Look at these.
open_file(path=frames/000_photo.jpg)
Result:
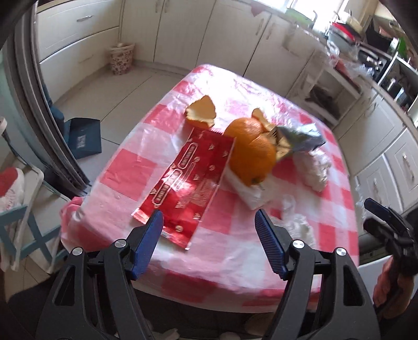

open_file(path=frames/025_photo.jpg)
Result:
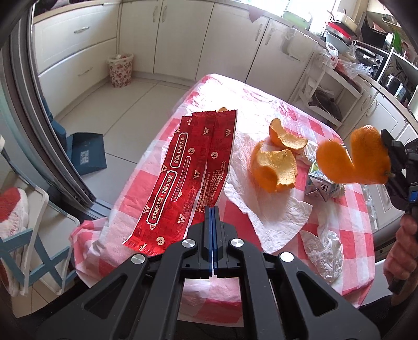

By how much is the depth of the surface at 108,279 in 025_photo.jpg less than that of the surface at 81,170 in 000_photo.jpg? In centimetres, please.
41.8 cm
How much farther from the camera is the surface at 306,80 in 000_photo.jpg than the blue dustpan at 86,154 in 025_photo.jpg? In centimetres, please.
17.5 cm
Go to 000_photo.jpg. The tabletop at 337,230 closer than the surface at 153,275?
nope
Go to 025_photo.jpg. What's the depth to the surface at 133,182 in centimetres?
approx. 16.8 cm
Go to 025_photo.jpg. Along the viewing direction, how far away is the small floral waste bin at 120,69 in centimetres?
approx. 90.2 cm
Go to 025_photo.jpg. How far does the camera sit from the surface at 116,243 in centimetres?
approx. 12.3 cm
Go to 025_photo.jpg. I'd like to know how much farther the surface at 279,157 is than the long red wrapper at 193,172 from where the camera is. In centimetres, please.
approx. 8.4 cm
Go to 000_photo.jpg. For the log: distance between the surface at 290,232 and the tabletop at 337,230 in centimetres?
approx. 14.9 cm
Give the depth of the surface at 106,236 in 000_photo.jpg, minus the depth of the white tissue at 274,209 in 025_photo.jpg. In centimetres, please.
-5.9 cm
